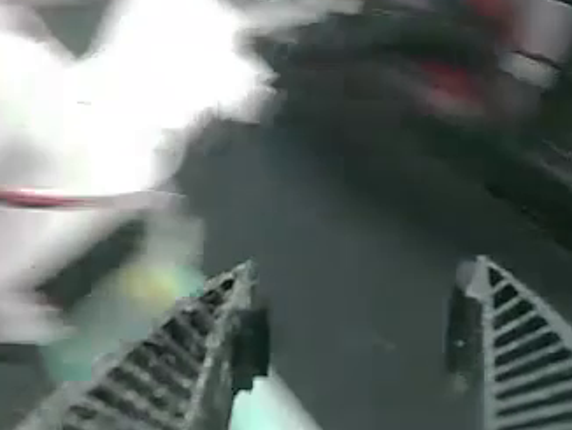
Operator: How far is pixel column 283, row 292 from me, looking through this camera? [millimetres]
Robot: roughly 452 millimetres
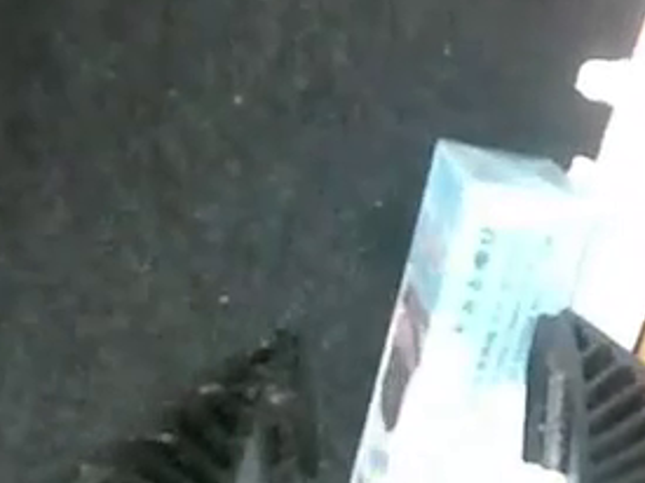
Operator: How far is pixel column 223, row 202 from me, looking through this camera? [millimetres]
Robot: roughly 132 millimetres
